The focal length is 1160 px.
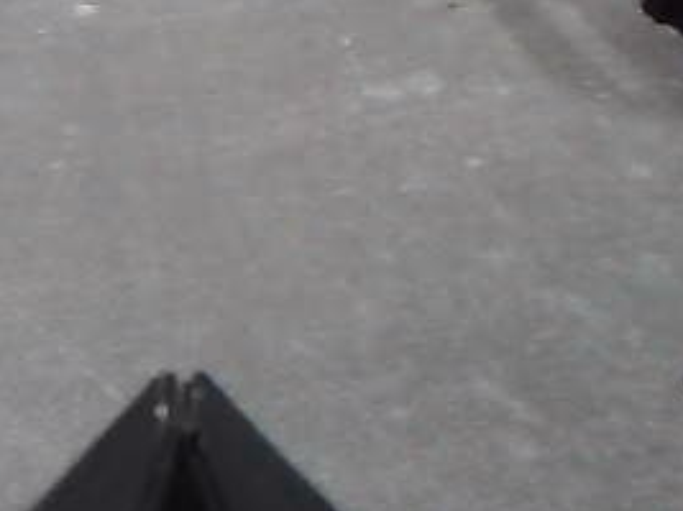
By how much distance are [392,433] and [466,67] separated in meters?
0.208

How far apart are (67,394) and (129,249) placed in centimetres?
6.6

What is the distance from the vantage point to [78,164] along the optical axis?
15.34 inches

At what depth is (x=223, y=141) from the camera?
1.344 feet

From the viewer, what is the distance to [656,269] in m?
0.369

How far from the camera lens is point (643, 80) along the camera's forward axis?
1.537 ft

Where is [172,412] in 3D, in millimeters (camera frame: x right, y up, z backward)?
(-17, -16, -117)

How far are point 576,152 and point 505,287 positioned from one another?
0.087 meters

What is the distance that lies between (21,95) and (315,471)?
20.9cm

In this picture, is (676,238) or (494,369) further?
(676,238)

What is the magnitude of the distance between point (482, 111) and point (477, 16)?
8.4 centimetres

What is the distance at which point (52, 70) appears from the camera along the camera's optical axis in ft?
1.454

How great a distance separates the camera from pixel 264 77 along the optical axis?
1.475 feet

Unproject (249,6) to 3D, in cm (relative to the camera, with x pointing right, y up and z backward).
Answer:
(-4.0, 11.0, -50.4)

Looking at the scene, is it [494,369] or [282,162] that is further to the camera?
[282,162]

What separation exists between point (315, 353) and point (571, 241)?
100mm

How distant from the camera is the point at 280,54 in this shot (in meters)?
0.467

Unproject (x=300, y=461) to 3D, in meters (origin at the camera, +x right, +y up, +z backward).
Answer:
(-0.010, -0.051, -0.292)

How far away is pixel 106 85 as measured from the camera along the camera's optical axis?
437 millimetres

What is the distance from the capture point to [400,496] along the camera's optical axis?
287mm
